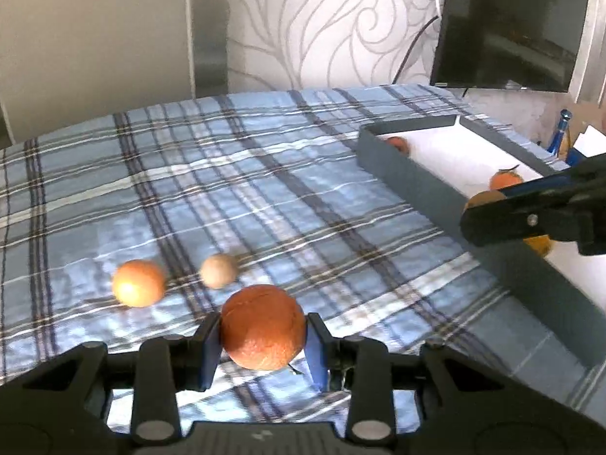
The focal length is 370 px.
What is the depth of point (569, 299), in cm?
17.8
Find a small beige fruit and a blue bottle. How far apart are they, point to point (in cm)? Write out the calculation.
Small beige fruit: pixel (219, 270), depth ≈ 23.2 cm
Blue bottle: pixel (561, 130), depth ≈ 97.3 cm
Offset across the image ≈ 120.0 cm
Depth offset = 97.3 − 23.2 = 74.1 cm
Straight-line distance = √(offset across the image² + depth offset²) = √(120.0² + 74.1²) = 141.0 cm
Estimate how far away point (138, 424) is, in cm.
6.2
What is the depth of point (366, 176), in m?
0.354
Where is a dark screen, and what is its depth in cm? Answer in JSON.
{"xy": [510, 12], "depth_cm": 63.2}
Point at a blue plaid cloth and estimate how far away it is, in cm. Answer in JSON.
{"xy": [69, 223], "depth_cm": 28.9}
